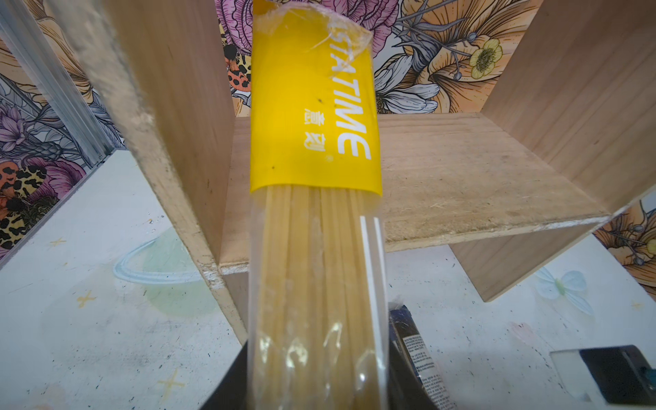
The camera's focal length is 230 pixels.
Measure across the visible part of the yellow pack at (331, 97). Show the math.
True size ~ 5.8 cm
Edge pixels: (252, 96), (375, 98)
Size in the image = sqrt((375 - 252)**2 + (98 - 96)**2) = 123 px
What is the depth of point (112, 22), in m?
0.069
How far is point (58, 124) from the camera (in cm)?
49.7
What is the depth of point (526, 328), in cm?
36.3
